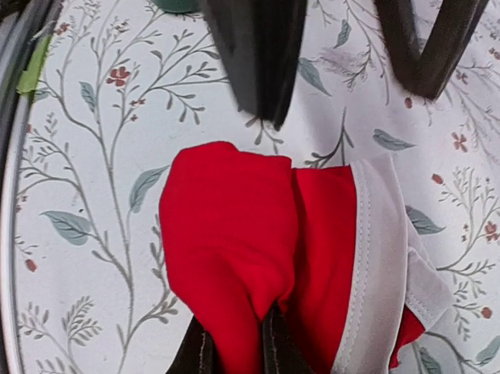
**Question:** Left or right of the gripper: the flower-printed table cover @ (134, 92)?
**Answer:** Looks like left.

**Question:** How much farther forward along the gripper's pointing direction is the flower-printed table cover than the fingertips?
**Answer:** Close to 0.10 meters.

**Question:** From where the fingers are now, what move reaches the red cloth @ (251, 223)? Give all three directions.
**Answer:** 0.00 meters right, 0.03 meters up and 0.01 meters forward.

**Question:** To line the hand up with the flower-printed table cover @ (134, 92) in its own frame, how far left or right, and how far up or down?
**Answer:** It's 0.06 meters left and 0.06 meters up in the gripper's frame.

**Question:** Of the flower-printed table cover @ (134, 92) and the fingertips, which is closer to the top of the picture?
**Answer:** The flower-printed table cover @ (134, 92) is closer to the top edge than the fingertips.

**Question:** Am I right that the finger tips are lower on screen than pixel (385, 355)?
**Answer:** No.

